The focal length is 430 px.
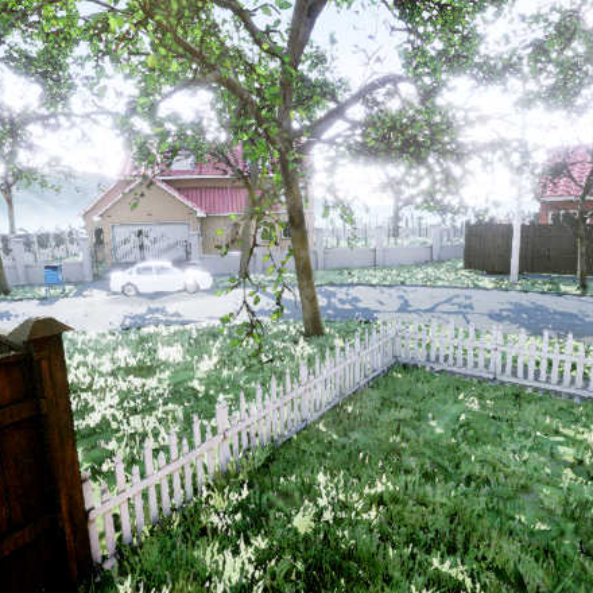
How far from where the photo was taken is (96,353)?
10.7 m

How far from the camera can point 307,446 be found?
19.4 feet

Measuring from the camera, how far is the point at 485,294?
1768 centimetres

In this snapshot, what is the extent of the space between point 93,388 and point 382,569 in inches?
267

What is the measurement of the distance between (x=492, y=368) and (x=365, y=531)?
5.11 m

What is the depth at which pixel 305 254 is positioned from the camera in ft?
38.0

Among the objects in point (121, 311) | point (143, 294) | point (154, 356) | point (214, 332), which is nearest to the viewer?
point (154, 356)

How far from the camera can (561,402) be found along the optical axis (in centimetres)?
753

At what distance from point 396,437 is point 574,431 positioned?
278cm

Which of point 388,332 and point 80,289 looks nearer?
point 388,332

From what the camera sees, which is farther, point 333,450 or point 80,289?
point 80,289

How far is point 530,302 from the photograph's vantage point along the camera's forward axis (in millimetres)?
15986

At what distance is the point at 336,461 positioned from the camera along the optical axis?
18.2 ft

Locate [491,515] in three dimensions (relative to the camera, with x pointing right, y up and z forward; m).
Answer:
(2.12, -2.39, 4.76)

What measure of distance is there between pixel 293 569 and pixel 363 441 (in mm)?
2587

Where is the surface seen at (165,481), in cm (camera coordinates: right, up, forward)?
(-140, -197, 461)

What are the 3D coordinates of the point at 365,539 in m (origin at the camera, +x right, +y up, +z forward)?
(0.68, -2.38, 4.26)

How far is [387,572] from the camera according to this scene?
4.08 m

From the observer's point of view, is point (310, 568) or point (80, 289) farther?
point (80, 289)

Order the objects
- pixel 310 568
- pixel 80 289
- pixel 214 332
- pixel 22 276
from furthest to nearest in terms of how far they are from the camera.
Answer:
pixel 22 276 > pixel 80 289 > pixel 214 332 > pixel 310 568

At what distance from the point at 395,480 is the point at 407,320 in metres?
9.35

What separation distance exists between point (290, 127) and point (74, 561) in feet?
31.6

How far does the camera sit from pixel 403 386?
26.7 ft
